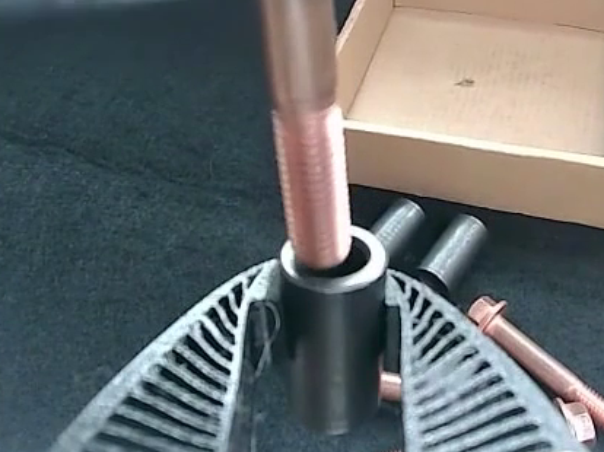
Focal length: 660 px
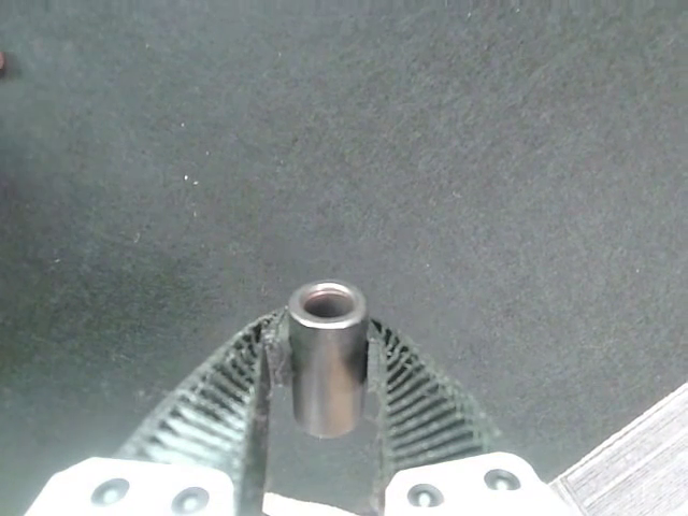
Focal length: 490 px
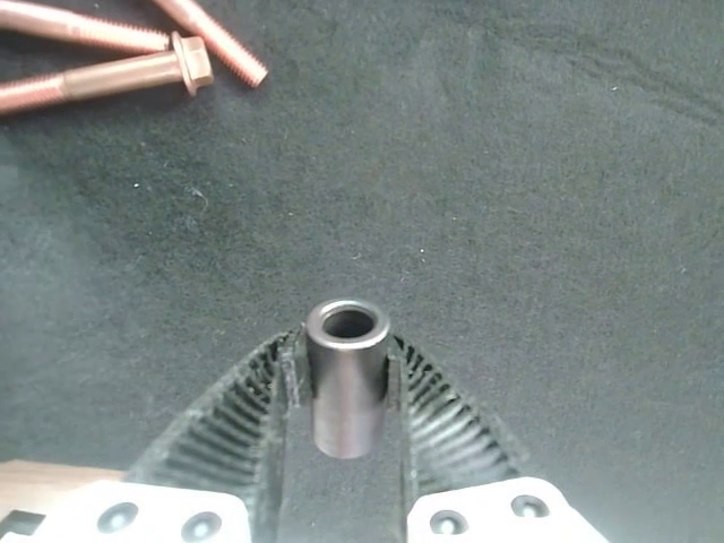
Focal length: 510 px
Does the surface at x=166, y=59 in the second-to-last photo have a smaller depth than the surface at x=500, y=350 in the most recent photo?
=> Yes
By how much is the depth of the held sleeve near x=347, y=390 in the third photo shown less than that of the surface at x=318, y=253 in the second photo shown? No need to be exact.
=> 8 cm
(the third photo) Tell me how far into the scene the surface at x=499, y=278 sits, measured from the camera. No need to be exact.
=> Approximately 23 cm
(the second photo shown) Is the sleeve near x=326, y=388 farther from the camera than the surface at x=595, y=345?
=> No
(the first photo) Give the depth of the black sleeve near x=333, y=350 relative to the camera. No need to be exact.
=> Approximately 12 cm
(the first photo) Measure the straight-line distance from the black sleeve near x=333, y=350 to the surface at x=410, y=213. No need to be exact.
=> Approximately 18 cm
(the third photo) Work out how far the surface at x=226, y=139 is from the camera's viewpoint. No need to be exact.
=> Approximately 19 cm
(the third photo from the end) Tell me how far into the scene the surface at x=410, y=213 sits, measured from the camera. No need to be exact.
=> Approximately 30 cm
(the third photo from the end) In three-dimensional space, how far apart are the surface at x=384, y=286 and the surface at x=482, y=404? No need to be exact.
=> Approximately 3 cm
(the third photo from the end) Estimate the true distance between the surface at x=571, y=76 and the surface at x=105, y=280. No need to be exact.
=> Approximately 26 cm
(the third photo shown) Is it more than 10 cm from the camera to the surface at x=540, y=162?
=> Yes
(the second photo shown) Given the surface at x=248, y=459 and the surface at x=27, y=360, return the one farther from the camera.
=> The surface at x=27, y=360
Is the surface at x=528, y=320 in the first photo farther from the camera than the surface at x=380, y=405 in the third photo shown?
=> Yes
